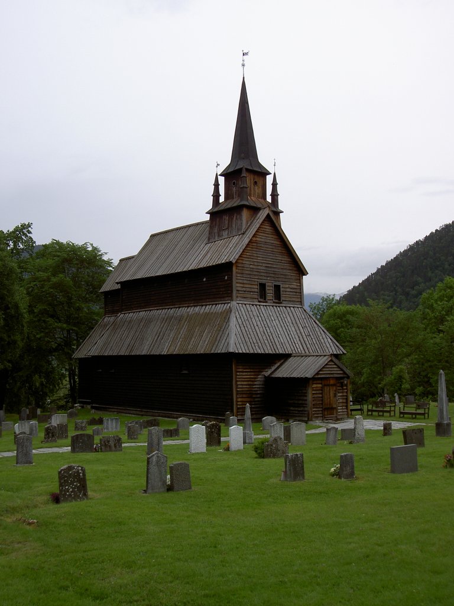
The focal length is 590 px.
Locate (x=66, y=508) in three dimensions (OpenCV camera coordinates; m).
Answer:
(-3.14, 4.01, 11.62)

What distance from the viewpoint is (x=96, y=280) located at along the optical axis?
4825 cm

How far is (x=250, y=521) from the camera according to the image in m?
10.8

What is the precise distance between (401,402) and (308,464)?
2758cm

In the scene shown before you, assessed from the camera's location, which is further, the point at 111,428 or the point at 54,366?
the point at 54,366

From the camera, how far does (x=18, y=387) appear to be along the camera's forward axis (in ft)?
155

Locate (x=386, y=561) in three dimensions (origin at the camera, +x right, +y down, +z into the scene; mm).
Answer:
(2294, 3711, 8523)

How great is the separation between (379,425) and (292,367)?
5.45 meters

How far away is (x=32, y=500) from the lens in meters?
12.2

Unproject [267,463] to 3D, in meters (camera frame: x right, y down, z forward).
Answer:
(1.13, 4.45, 16.52)

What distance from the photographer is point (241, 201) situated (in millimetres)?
34969

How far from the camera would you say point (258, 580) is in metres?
8.14

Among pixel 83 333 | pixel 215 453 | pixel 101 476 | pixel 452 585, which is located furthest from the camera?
pixel 83 333

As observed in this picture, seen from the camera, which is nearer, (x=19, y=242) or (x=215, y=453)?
(x=215, y=453)

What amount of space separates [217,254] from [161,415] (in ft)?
32.7

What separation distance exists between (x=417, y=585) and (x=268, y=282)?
1063 inches

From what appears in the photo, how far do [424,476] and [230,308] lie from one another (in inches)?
748

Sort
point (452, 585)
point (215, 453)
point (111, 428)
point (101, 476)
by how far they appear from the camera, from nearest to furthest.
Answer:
point (452, 585) < point (101, 476) < point (215, 453) < point (111, 428)

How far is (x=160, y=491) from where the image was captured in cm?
1302

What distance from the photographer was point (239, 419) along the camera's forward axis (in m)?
30.3

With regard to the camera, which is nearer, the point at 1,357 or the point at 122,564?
the point at 122,564

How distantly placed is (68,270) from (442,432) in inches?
1357

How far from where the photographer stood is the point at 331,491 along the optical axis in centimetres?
1298
